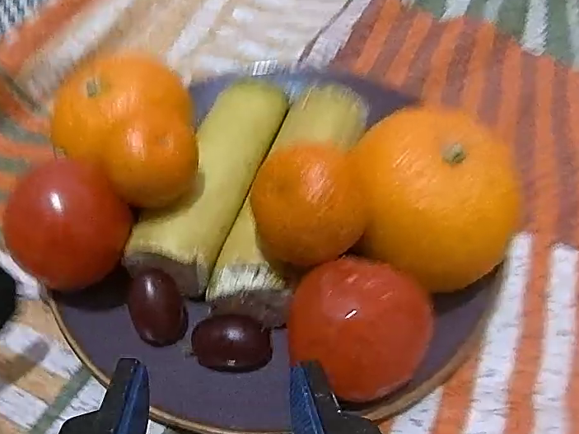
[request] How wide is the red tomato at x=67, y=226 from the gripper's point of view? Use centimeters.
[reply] 4.5 cm
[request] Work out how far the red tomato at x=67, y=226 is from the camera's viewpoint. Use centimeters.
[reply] 17.1 cm
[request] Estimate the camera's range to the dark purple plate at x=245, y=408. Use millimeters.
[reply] 161 mm
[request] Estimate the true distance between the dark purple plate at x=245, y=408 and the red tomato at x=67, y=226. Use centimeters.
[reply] 8.6 cm
